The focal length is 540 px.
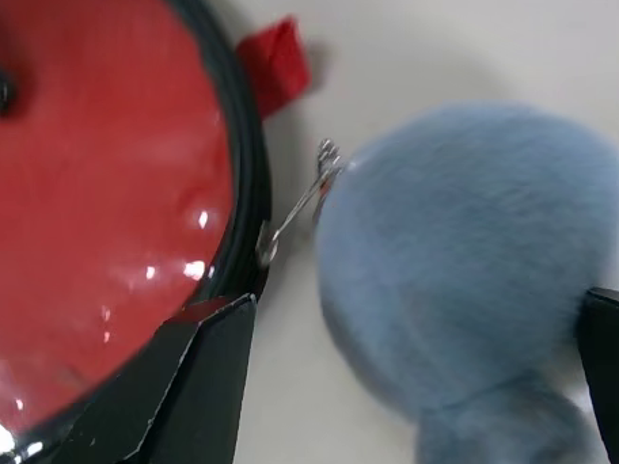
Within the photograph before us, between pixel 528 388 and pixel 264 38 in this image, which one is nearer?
pixel 528 388

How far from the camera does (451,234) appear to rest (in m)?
0.093

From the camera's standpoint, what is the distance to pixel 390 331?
3.72 inches

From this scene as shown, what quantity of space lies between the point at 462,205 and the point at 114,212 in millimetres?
104

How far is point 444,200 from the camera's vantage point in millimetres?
95

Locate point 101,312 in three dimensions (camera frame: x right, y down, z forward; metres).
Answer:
(-0.058, 0.023, 0.153)

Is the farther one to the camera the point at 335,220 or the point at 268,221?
the point at 268,221

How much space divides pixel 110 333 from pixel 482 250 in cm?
10.7

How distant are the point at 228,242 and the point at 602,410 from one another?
9.8 cm

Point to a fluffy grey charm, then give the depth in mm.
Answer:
(492, 277), 91 mm

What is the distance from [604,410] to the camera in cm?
8.3

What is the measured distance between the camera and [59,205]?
0.159m

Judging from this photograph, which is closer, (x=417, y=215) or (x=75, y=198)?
(x=417, y=215)

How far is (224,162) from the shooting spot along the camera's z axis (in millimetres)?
152

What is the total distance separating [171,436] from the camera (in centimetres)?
6.4

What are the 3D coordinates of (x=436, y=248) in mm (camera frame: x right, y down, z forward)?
(22, 3, 93)

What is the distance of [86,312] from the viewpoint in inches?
6.05

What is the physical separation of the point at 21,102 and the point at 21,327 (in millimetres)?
65
